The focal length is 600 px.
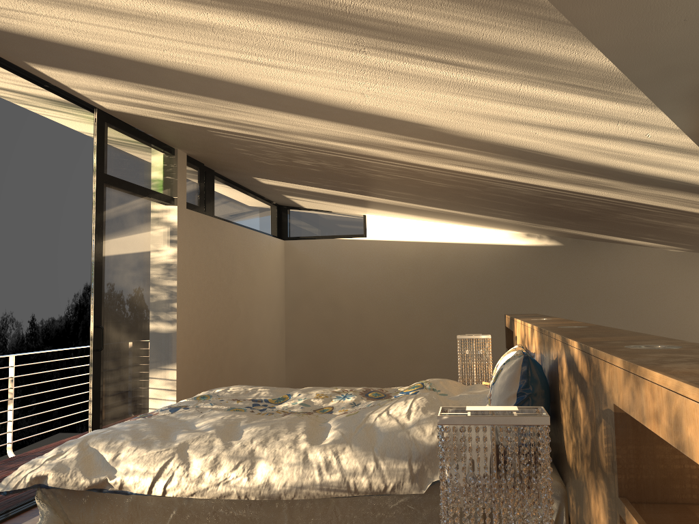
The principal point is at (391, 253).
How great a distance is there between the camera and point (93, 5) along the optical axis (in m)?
2.42

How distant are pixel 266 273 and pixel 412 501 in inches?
215

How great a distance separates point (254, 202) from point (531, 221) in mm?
3267

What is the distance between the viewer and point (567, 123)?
3.11 m

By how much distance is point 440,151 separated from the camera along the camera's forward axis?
4.04 meters

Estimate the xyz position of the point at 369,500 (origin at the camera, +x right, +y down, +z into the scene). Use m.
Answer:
(-0.08, 0.89, 2.17)

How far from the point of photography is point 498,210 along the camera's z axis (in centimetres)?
619

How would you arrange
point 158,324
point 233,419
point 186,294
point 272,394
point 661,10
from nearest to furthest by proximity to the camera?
point 661,10 → point 233,419 → point 272,394 → point 158,324 → point 186,294

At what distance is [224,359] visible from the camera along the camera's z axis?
603 centimetres

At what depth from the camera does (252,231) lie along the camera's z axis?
6.93m

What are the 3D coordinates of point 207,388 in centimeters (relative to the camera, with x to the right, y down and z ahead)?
(-172, 126, 561)

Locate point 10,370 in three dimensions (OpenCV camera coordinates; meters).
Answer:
(-2.96, 0.92, 4.69)

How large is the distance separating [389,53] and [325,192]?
4.11 meters

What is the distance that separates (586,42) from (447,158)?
2.08 m

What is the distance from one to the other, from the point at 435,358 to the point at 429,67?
5.55m

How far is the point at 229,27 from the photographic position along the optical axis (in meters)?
2.47

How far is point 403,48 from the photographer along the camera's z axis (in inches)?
96.2

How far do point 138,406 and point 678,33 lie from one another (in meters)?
4.23

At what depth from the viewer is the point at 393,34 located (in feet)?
7.62

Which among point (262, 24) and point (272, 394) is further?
point (272, 394)

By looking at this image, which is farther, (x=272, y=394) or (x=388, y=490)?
(x=272, y=394)

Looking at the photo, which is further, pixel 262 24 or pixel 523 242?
pixel 523 242

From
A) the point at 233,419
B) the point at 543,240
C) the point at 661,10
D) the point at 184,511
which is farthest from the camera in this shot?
the point at 543,240
